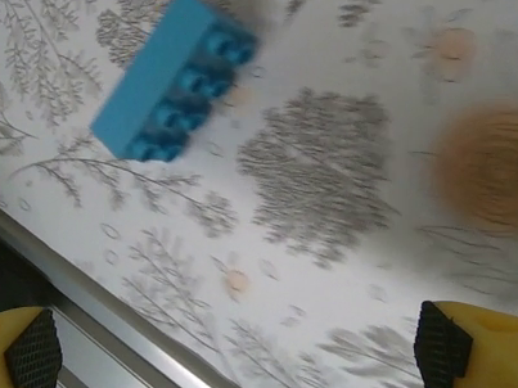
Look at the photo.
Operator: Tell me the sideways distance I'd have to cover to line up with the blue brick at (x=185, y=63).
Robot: It comes to 0.016 metres left.
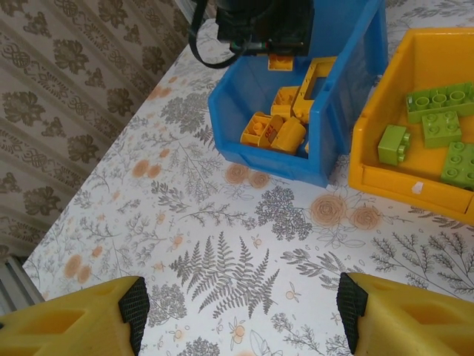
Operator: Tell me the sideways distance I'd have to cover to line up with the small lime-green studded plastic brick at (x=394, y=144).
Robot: It comes to 0.163 metres right.
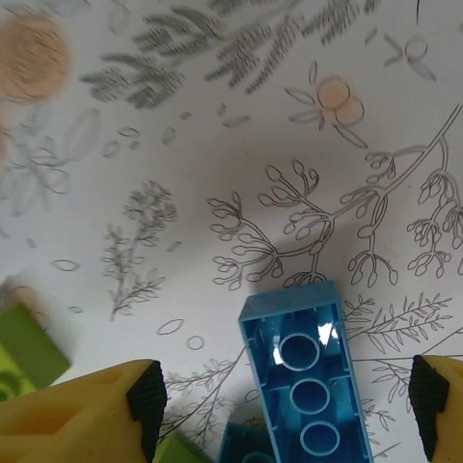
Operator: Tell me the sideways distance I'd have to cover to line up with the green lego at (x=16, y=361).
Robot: It comes to 0.093 metres left.
